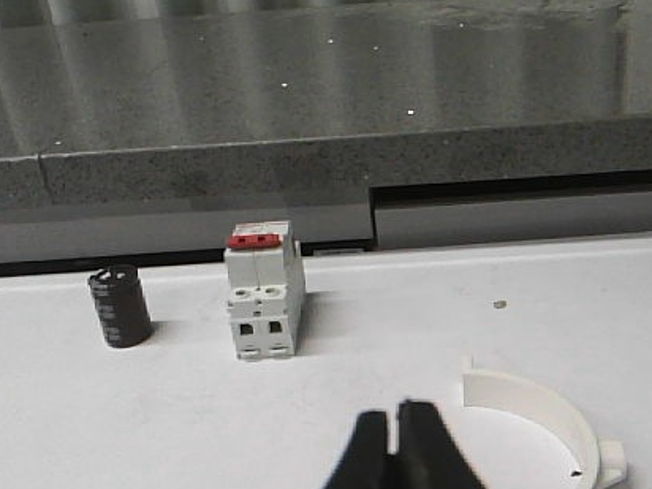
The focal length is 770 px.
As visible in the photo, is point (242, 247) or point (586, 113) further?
point (586, 113)

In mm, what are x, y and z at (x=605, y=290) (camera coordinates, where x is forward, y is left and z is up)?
(533, -198, -32)

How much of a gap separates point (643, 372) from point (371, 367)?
0.164 meters

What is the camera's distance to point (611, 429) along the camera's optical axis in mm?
403

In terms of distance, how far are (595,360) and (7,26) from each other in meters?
1.121

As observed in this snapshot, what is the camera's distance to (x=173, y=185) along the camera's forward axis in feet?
1.979

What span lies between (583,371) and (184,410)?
23.8 centimetres

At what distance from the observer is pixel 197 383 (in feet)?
1.602

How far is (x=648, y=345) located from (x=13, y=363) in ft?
1.332

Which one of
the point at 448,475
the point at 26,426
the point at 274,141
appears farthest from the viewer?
the point at 274,141

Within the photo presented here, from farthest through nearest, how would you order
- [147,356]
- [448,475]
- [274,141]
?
[274,141], [147,356], [448,475]

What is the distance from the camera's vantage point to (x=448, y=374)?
18.45 inches

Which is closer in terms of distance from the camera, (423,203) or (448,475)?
(448,475)

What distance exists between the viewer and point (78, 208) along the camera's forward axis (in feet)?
2.026

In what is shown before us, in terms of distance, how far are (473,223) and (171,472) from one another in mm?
321

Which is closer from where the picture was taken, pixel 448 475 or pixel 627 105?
pixel 448 475

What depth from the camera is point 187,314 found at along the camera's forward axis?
56.9 centimetres

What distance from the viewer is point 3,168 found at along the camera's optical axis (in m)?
0.609

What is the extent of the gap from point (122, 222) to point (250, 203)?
9.8cm

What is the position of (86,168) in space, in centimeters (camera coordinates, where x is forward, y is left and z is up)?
(60.3, 17.8, 5.7)

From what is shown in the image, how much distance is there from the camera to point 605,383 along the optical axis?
0.440 metres

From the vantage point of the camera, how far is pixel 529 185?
0.622 metres

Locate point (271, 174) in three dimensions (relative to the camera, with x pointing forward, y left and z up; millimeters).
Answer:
(593, 41, 53)
